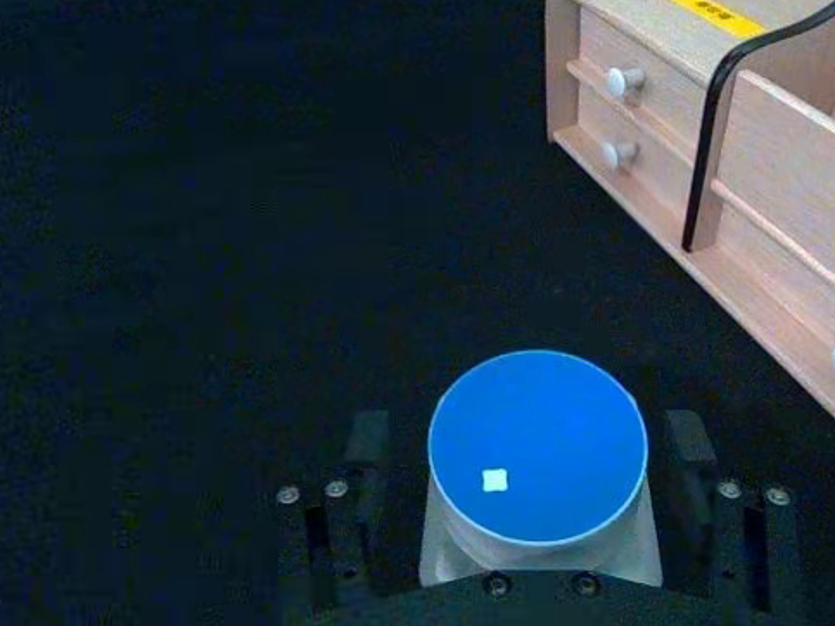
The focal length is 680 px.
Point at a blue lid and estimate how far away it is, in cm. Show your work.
Pixel: (536, 448)
Edge pixels: (429, 447), (647, 447)
Apparent size = 647 − 429 = 218 px
True size ≈ 5.3 cm
Distance from the camera = focal length × true size ÷ apparent size = 680 × 5.3 ÷ 218 = 16.5 cm
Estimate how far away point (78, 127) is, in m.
0.390
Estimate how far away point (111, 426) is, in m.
0.239
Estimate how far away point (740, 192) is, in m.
0.248
